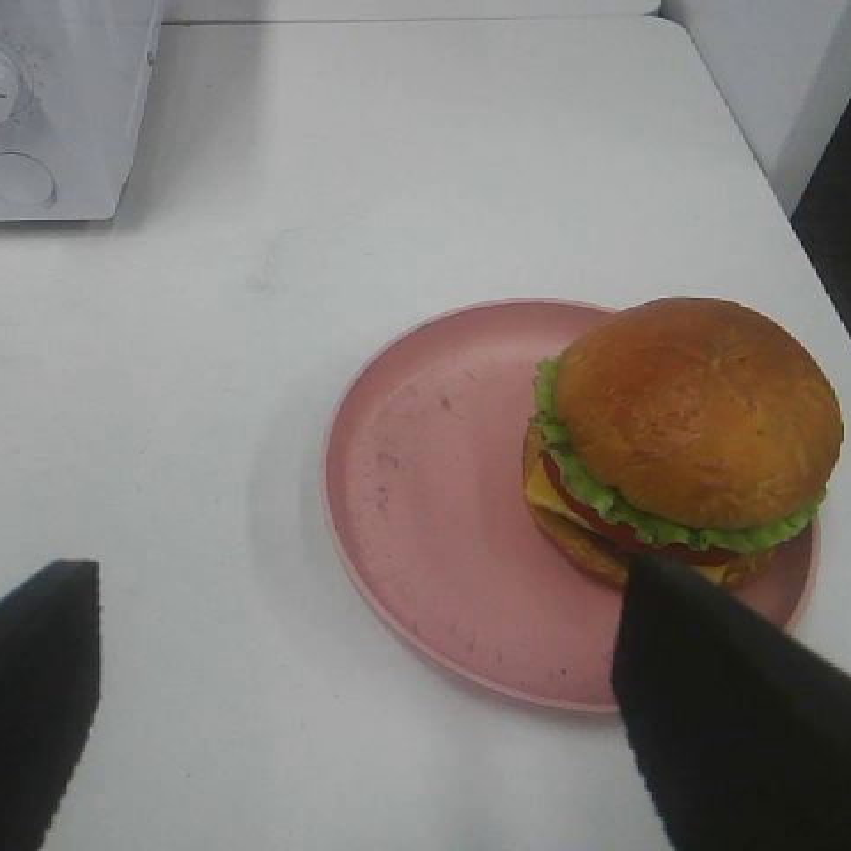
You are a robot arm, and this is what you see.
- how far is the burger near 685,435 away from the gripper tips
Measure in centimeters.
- 22.0 centimeters
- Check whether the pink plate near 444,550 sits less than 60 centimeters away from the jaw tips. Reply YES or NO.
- YES
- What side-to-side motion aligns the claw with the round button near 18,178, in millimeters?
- 178 millimeters to the left
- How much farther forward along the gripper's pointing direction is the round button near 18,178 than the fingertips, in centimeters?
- 39.9 centimeters
